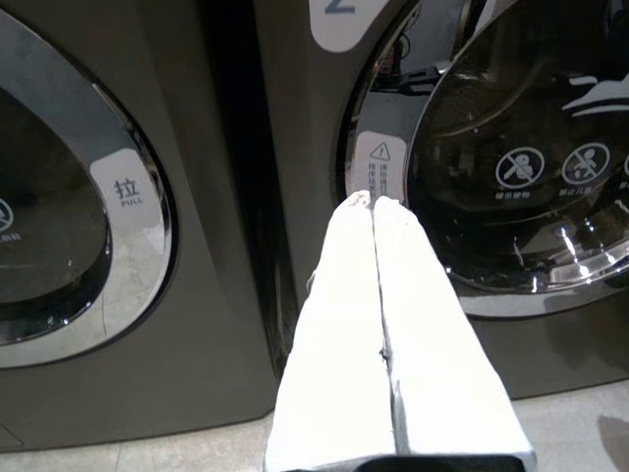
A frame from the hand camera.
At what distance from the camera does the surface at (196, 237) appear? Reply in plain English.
The distance between the lens and the surface at (196, 237) is 601 millimeters.
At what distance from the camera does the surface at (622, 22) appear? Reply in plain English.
The distance between the lens and the surface at (622, 22) is 455 millimeters.
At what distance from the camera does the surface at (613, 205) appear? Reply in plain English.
The distance between the lens and the surface at (613, 205) is 609 millimeters.
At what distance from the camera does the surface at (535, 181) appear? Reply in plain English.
The distance between the lens and the surface at (535, 181) is 571 millimeters.
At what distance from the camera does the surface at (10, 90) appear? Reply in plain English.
The distance between the lens and the surface at (10, 90) is 450 millimeters.
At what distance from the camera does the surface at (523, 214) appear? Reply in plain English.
The distance between the lens and the surface at (523, 214) is 609 millimeters.
